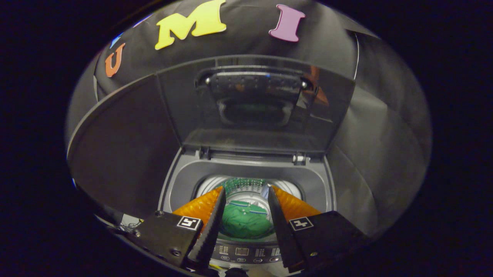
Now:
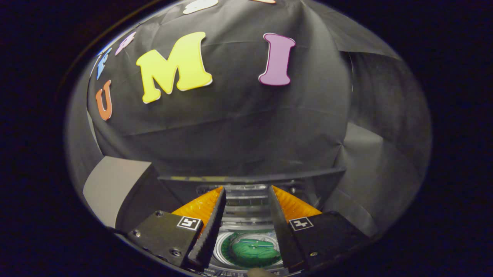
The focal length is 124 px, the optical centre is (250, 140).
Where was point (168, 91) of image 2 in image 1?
[182, 37]
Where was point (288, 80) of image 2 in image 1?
[296, 39]
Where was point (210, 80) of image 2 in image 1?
[224, 28]
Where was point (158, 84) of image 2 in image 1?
[173, 34]
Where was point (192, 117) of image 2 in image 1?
[200, 58]
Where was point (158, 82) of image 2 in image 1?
[174, 32]
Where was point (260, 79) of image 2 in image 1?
[270, 33]
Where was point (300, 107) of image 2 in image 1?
[307, 60]
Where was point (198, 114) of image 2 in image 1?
[207, 55]
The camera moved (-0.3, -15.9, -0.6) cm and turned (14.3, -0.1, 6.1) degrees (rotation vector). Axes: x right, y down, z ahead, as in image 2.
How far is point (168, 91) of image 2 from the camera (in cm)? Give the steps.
In image 1: (182, 37)
Lens distortion: too large to triangulate
Depth by eye: about 38.3 cm
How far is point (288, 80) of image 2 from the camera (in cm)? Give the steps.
In image 1: (296, 39)
Lens distortion: too large to triangulate
Depth by eye: about 43.1 cm
